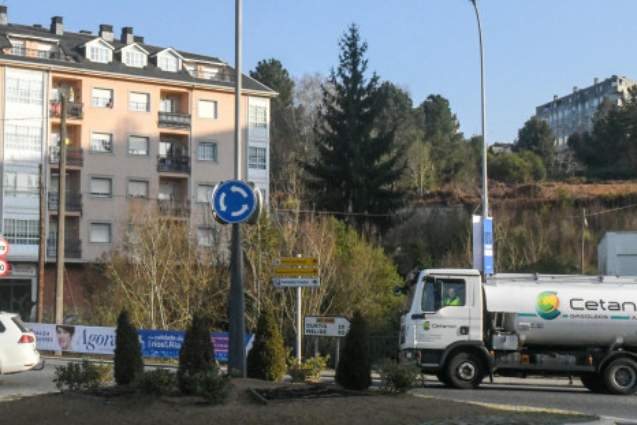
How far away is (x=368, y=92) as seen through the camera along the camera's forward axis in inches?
2575

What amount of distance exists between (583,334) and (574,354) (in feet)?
1.54

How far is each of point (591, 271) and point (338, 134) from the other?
16381mm

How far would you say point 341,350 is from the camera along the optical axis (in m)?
15.5

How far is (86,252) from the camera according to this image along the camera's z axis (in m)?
65.6

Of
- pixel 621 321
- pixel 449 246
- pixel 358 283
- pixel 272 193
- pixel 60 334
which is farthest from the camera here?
pixel 272 193

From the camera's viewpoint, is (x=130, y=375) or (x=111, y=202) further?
(x=111, y=202)

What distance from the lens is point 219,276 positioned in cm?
4347

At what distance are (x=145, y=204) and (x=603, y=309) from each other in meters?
40.5

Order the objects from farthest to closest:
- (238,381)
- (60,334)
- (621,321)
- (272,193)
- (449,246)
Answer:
1. (272,193)
2. (449,246)
3. (60,334)
4. (621,321)
5. (238,381)

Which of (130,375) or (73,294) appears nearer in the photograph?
(130,375)

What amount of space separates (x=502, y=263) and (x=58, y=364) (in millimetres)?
31423

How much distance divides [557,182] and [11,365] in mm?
64346

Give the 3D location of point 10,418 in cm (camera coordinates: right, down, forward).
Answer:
(-380, 255, 1343)

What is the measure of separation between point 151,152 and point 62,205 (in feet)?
110

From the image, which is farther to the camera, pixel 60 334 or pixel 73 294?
pixel 73 294

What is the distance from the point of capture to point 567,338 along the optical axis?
24060 millimetres

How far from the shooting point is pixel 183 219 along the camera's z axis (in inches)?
1936

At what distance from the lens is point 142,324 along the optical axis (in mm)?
40915

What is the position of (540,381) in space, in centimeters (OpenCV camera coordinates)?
(557, 427, 2853)

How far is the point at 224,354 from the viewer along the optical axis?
28.8 m

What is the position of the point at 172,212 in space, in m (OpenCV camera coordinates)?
(-9.03, 0.01, 68.08)

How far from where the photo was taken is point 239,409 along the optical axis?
42.5 ft
